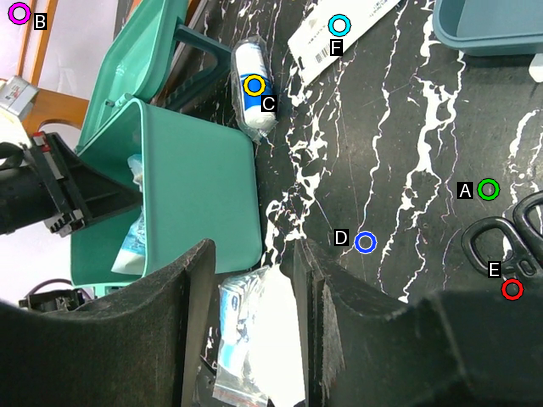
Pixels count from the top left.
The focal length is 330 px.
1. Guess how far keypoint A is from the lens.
I'd estimate 200 millimetres.
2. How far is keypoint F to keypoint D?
roughly 182 millimetres
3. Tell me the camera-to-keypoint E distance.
Somewhere near 189 millimetres.
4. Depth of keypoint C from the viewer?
Its depth is about 321 millimetres.
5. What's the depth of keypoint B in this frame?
Looks like 615 millimetres.
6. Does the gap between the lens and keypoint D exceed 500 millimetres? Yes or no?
no
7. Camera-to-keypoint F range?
About 279 millimetres from the camera.
